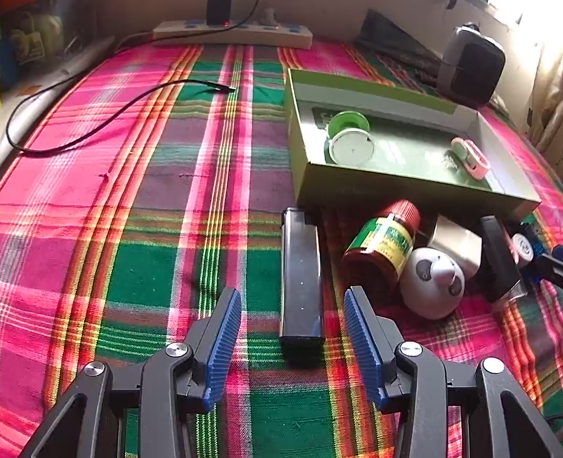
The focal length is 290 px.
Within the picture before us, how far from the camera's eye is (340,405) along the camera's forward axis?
11.4 centimetres

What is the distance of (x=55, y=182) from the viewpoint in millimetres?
167

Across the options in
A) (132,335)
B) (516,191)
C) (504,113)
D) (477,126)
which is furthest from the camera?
(504,113)

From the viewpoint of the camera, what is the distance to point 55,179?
0.551 ft

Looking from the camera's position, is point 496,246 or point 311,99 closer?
point 496,246

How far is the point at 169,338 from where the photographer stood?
123mm

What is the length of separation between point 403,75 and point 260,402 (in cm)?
49.8

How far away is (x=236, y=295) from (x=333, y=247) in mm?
74

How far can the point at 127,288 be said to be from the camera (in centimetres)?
13.4

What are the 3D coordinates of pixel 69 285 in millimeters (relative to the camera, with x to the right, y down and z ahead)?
(-119, 32, 126)

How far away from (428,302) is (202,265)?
0.13 metres

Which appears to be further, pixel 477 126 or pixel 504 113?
pixel 504 113

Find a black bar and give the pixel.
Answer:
[301,276]

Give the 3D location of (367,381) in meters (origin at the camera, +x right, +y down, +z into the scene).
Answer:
(0.027, 0.048, 0.079)

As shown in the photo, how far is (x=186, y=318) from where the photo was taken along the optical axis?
0.428ft

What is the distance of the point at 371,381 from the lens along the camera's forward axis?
74 mm

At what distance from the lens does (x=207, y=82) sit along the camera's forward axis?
25.6cm

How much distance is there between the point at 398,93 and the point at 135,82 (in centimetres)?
29.2
